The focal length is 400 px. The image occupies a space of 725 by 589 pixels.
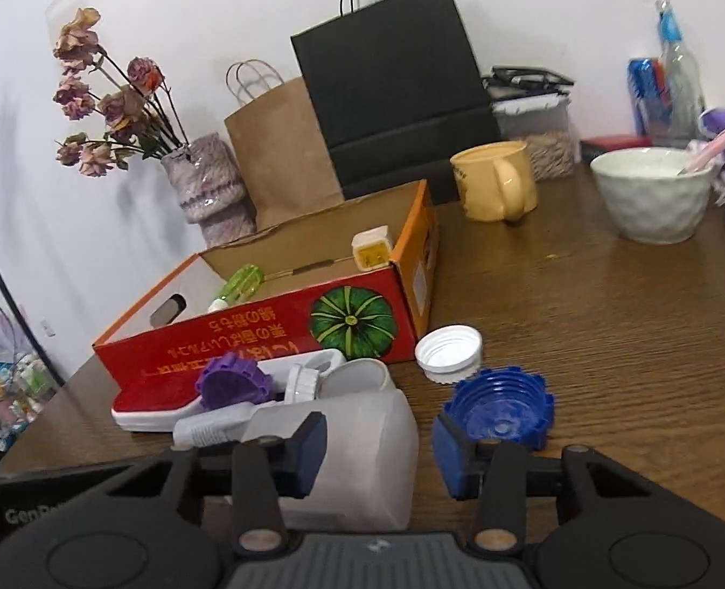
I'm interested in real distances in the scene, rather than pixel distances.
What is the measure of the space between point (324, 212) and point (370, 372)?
0.278 m

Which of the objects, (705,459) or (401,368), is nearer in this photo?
(705,459)

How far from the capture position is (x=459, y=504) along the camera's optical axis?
0.525 ft

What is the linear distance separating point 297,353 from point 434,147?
1.288 ft

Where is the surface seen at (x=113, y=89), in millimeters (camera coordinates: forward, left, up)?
(737, 600, 507)

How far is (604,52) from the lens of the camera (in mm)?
478

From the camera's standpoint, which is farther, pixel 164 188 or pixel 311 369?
pixel 164 188

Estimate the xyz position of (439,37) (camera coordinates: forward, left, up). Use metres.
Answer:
(0.463, -0.100, 0.355)

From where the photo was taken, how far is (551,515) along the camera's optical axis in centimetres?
13.4

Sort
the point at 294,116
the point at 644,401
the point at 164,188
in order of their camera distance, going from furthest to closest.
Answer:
the point at 164,188, the point at 294,116, the point at 644,401

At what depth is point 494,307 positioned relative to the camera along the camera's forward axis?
0.291m

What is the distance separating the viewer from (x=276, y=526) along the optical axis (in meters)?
0.058

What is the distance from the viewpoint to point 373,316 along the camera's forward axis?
0.837 feet

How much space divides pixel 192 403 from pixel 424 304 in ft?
0.618

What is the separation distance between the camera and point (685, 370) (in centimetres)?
16.6

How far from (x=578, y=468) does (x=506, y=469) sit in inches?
0.67

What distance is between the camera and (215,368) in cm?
24.8

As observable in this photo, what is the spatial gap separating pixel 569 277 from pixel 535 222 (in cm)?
13.5

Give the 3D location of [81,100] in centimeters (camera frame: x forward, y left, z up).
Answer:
(58.4, 56.1, 39.9)

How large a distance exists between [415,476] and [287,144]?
609 millimetres

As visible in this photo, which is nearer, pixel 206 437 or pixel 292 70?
pixel 206 437

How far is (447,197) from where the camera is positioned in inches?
22.51

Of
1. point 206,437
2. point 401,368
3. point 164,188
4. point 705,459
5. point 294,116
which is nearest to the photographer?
point 705,459
